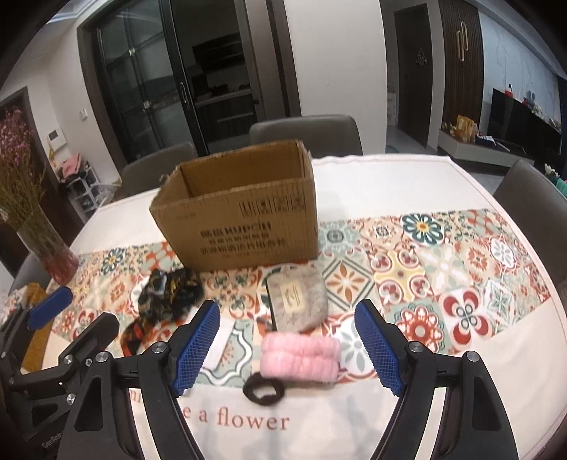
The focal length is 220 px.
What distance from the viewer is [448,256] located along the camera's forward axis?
1.030ft

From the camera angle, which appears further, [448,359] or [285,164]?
[285,164]

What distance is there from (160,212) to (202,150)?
4.756 feet

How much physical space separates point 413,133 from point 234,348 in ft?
11.297

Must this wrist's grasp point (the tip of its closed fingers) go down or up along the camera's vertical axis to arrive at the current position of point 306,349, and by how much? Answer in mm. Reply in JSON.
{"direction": "down", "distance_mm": 75}

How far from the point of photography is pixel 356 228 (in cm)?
39.3

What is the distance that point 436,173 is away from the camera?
1.662ft

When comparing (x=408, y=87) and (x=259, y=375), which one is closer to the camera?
(x=259, y=375)

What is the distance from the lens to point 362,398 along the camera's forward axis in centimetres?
19.8

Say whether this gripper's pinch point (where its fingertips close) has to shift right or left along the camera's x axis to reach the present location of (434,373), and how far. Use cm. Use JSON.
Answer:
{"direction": "right", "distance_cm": 5.1}

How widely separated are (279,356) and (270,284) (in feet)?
0.418

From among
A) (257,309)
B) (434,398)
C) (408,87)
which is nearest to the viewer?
(434,398)

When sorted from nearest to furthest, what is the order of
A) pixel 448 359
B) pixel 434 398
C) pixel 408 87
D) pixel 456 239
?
pixel 448 359 < pixel 434 398 < pixel 456 239 < pixel 408 87

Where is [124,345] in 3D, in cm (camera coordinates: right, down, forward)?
(-27.3, 17.0, 26.2)

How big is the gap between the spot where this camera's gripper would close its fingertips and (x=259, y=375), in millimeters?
162

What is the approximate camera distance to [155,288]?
0.924ft

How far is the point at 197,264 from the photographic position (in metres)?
0.348

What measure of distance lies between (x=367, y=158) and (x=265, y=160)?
374mm

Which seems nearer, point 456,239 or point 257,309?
point 257,309

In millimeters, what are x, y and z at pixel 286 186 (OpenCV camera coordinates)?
(0, -67, 249)

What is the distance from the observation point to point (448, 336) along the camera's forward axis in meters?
0.222

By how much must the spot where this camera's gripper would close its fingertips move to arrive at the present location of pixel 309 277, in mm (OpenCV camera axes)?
(31, 12, 180)

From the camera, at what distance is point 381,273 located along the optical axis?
0.317m

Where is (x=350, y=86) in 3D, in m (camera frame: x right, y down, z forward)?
(0.398, -0.987, 1.071)

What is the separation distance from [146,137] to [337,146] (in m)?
1.577

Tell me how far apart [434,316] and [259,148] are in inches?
15.30

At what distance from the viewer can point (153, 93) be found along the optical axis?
1.091m
